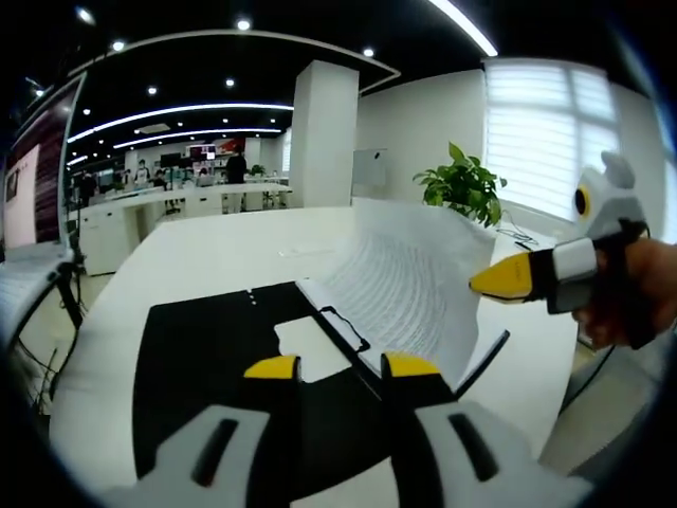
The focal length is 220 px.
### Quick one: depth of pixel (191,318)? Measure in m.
About 0.262 m.

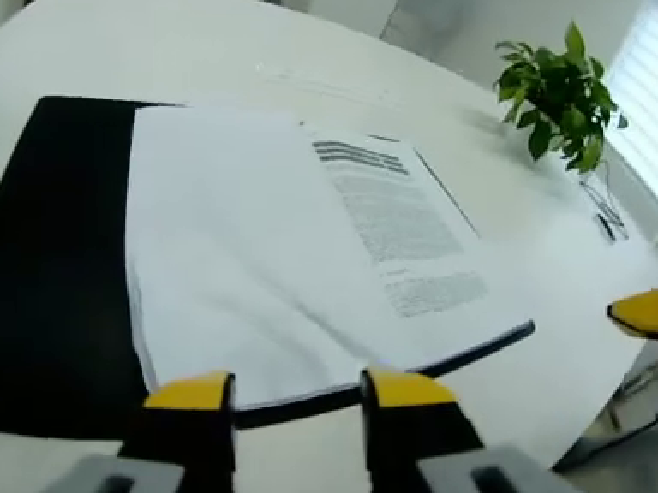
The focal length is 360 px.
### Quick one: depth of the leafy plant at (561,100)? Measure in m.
About 0.686 m.

